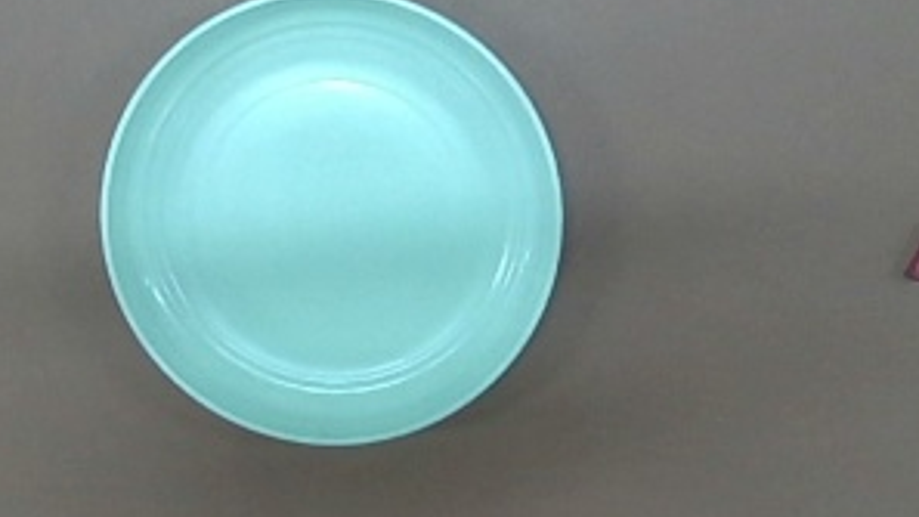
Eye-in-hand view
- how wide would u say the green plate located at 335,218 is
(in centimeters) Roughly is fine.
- 20 cm
